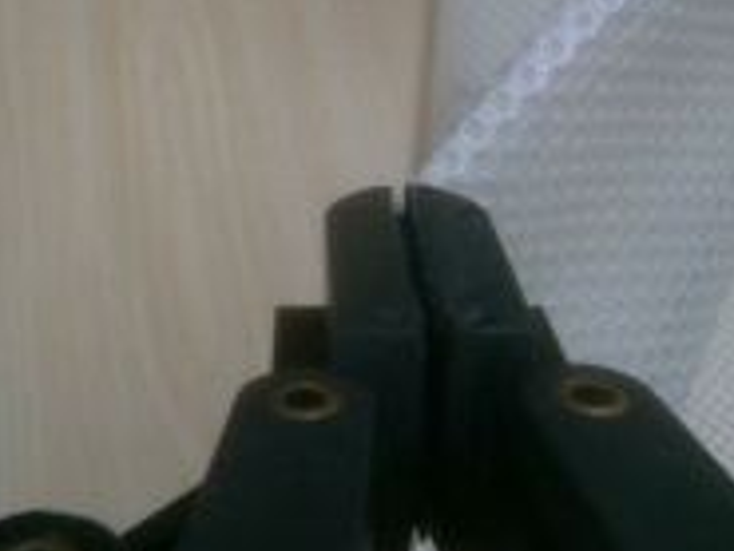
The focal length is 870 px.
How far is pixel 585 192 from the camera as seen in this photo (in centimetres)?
13.5

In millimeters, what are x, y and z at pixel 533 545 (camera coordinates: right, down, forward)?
(13, 21, 72)

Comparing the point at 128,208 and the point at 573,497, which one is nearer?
the point at 573,497

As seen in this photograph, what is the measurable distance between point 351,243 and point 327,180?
15.5 centimetres

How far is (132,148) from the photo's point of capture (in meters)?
0.244

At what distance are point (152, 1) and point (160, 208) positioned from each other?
0.235 feet

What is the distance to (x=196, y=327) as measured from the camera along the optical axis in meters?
0.228

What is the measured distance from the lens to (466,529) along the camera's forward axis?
0.270 ft

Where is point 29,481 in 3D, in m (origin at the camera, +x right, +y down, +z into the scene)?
(-0.081, 0.049, 0.207)

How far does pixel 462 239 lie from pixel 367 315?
0.019 m

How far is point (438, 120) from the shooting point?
259 millimetres

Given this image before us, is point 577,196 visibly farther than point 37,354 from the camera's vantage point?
No

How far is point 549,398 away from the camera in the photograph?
7.2 cm

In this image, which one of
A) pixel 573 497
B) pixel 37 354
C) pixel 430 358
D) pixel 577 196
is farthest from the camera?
pixel 37 354

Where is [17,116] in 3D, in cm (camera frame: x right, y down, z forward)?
(-10.1, -4.6, 24.2)

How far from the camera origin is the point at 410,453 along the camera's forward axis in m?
0.081

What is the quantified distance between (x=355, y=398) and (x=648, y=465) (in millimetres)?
23

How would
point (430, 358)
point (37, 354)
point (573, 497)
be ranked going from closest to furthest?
point (573, 497), point (430, 358), point (37, 354)

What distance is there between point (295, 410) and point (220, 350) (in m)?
0.159

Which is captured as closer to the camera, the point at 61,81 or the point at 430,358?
the point at 430,358

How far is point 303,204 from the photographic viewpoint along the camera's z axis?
245 mm

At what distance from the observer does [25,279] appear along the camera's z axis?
226mm

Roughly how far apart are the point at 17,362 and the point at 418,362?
0.548ft
